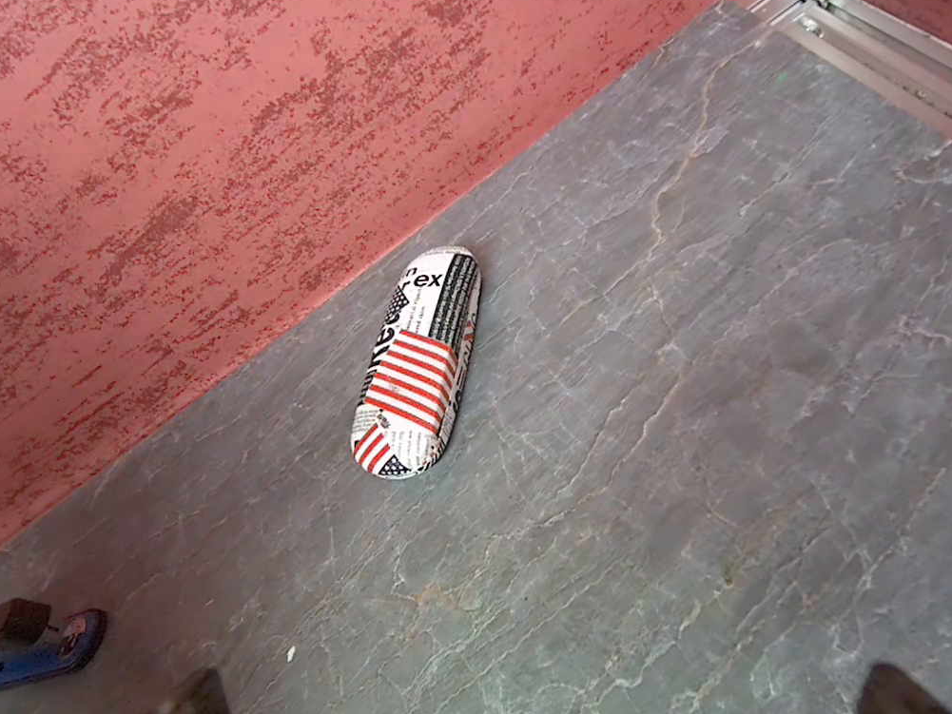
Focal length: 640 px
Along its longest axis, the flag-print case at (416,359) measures 6.1 inches.
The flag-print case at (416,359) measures 2.5 inches across.
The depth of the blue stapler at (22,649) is 17.8 inches.
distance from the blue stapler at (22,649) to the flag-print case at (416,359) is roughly 13.8 inches
